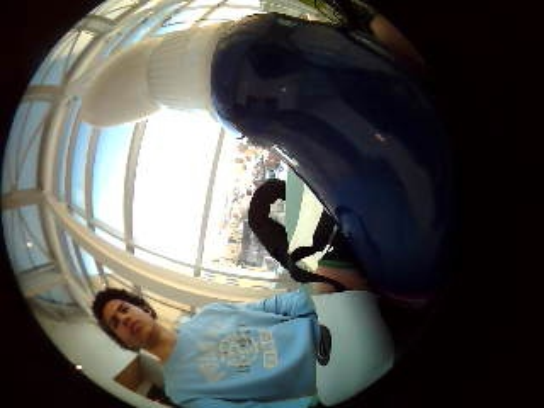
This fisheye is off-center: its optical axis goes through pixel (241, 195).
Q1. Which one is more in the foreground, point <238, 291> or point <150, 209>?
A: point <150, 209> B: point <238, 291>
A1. B

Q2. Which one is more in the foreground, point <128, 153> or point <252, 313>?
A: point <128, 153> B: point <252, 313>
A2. B

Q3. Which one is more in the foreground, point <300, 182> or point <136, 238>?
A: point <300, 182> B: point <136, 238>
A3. A

